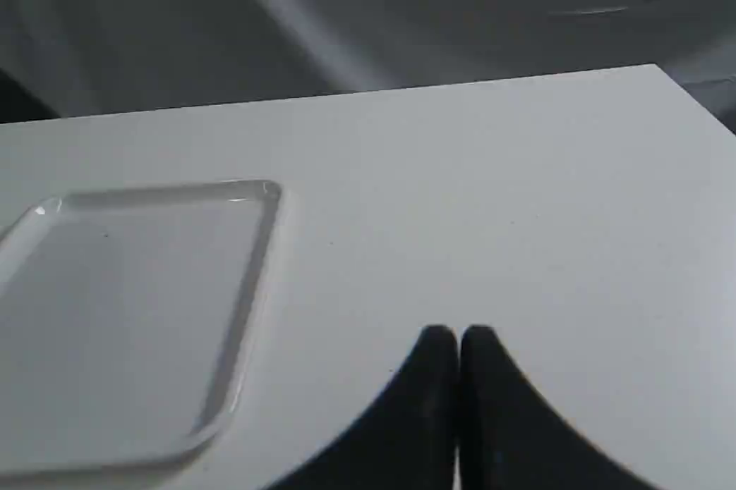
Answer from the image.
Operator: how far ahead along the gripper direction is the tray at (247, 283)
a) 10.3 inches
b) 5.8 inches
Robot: a
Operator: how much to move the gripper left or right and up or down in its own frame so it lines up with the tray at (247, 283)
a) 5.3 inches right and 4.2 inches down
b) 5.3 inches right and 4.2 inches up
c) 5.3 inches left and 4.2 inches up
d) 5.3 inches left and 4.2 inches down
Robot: d
